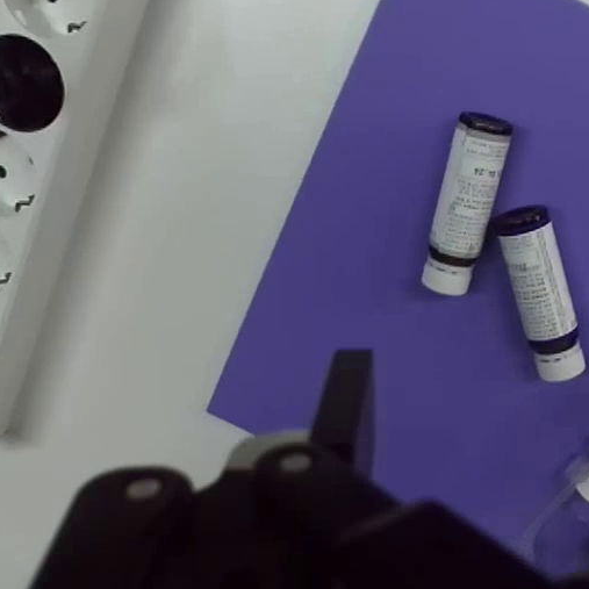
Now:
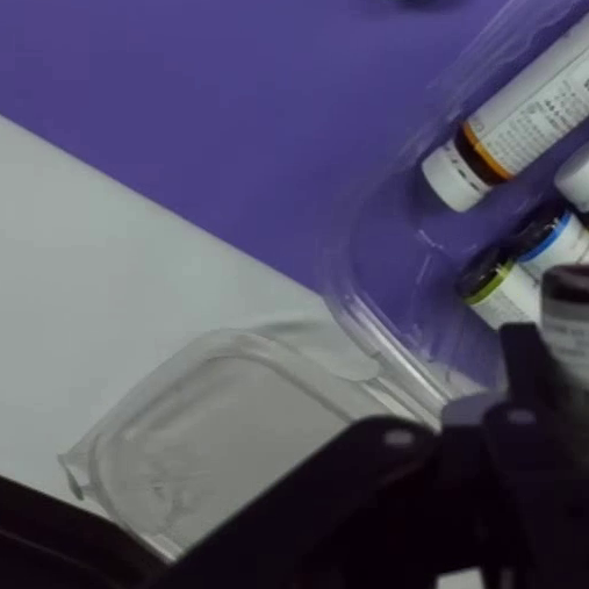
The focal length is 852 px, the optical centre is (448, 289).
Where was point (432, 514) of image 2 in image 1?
on the gripper
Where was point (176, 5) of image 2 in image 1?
[401, 381]
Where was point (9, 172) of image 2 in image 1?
hidden
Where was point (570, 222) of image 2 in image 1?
out of view
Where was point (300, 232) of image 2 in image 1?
[485, 515]
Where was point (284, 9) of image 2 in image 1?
[472, 380]
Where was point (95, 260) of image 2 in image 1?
hidden
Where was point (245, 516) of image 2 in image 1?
on the gripper
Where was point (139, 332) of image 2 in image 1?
out of view
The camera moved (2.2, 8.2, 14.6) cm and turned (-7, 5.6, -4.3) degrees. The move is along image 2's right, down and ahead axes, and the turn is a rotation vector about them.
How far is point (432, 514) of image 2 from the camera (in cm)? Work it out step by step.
Match in image 1: it moves with the camera, so can't triangulate
Depth by eye ~ 11.9 cm
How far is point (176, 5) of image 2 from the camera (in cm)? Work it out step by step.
Match in image 1: (401, 381)
Lens distortion: small
With the camera's turn undone = (401, 381) rotated by (7, -5.6, 4.3) degrees = (314, 270)
Disparity in y = 270 - 5 = 265 px
Pixels from centre = 270 - 289 = -19 px
Depth = (focal length * move down - pixels from centre * move ahead) / disparity = (852 * 8.2 - (-19) * 14.6) / 265 = (6986.4 - (-277.4)) / 265 = 7263.8 / 265 = 27.4 cm
